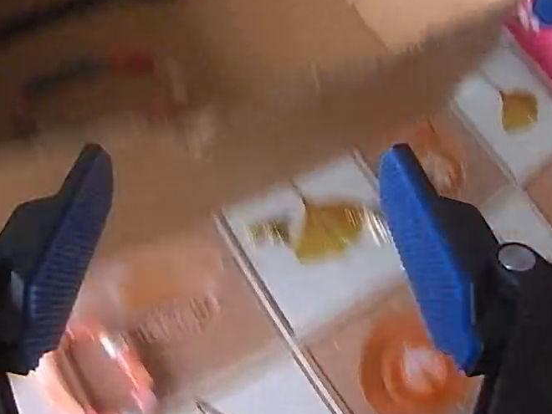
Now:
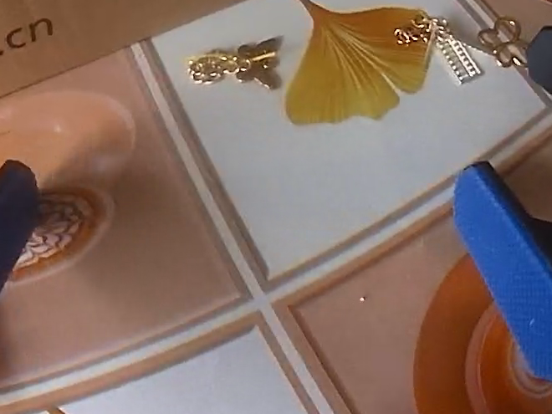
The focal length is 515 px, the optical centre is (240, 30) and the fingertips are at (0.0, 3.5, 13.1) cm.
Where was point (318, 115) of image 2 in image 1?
[311, 257]
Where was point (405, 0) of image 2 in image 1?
[350, 193]
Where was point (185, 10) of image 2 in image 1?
[237, 193]
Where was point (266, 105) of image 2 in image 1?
[286, 252]
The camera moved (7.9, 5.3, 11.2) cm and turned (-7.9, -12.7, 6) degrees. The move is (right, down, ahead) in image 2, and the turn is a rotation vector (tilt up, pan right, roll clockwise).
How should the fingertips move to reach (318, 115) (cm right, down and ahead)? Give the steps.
Same point in image 1: (311, 257)
Lens distortion: too large to triangulate
Depth by eye ≈ 12.4 cm
Right of the camera = (x − centre x) × depth / focal length = (318 − 240) × 12.4 / 515 = 1.9 cm
Down from the camera = (y − centre y) × depth / focal length = (115 − 30) × 12.4 / 515 = 2.0 cm
From the fingertips = (right, down, depth) − fingertips = (1.9, 2.0, 12.4) − (0.0, 3.5, 13.1) = (1.9, -1.5, -0.7) cm
Between the fingers? maybe
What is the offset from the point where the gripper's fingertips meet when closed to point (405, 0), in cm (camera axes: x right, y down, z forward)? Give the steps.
Same point in image 1: (350, 193)
Lens distortion: too large to triangulate
Depth by eye ≈ 14.6 cm
Right of the camera ≈ 4.9 cm
Down from the camera ≈ -0.9 cm
From the fingertips = (right, down, depth) − fingertips = (4.9, -0.9, 14.6) − (0.0, 3.5, 13.1) = (4.9, -4.4, 1.5) cm
Between the fingers? no
